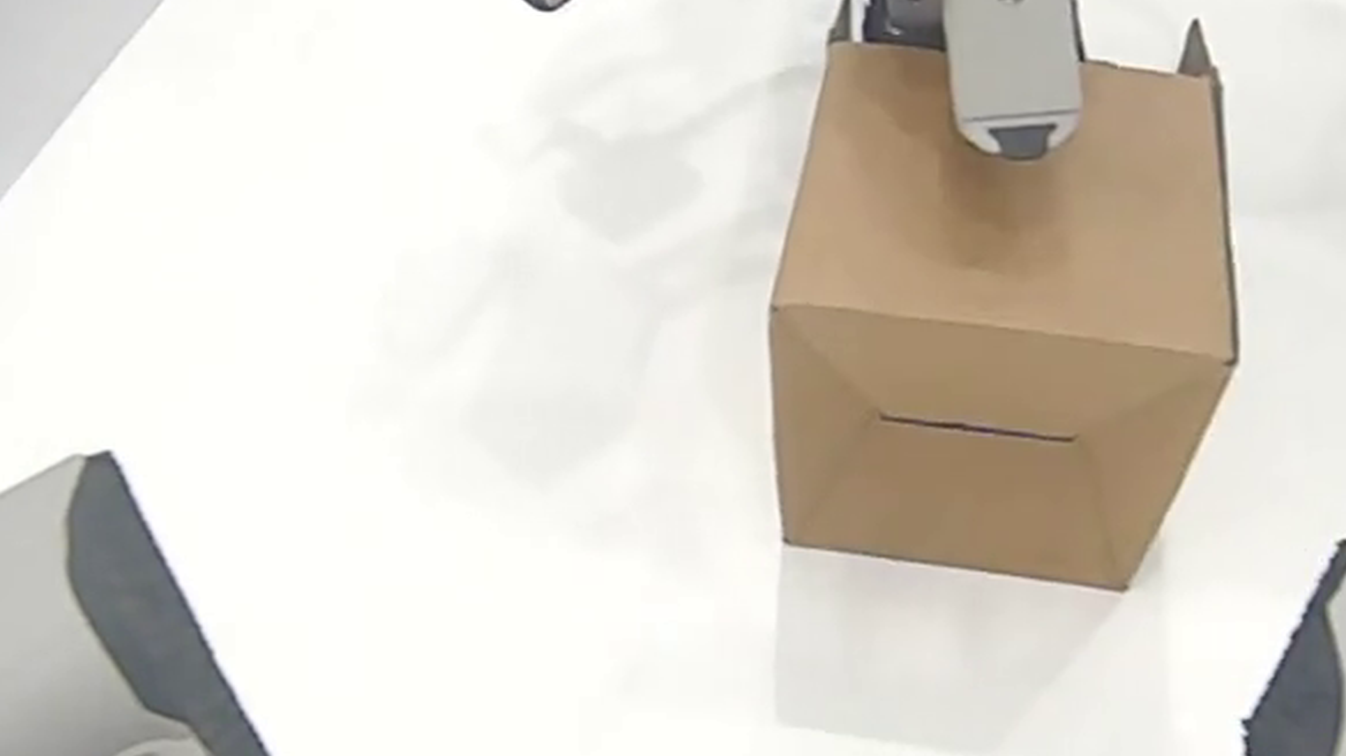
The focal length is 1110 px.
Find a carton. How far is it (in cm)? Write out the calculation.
Position in the image: (996, 339)
Endpoints: (770, 322), (1233, 310)
Size in the image = sqrt((1233 - 770)**2 + (322 - 310)**2) = 463 px
Real size ~ 8.2 cm
Depth = focal length * real size / size in the image = 1110 * 8.2 / 463 = 19.7 cm
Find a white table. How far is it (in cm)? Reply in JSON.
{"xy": [277, 369], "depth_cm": 29.9}
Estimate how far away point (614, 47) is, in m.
0.38
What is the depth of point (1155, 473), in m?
0.21
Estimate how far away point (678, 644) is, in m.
0.25
